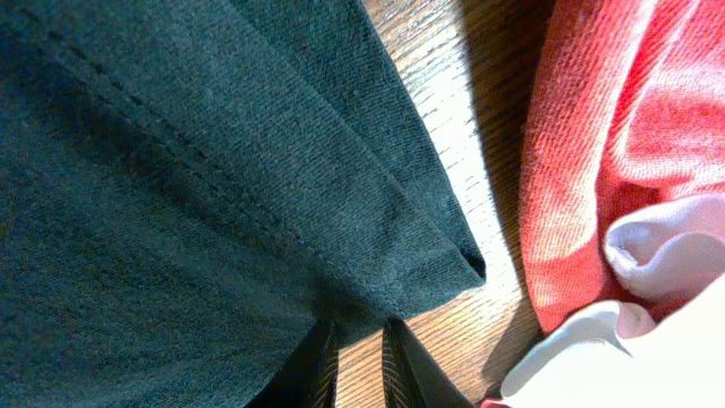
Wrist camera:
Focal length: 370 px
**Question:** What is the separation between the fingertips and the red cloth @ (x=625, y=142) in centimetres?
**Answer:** 7.4

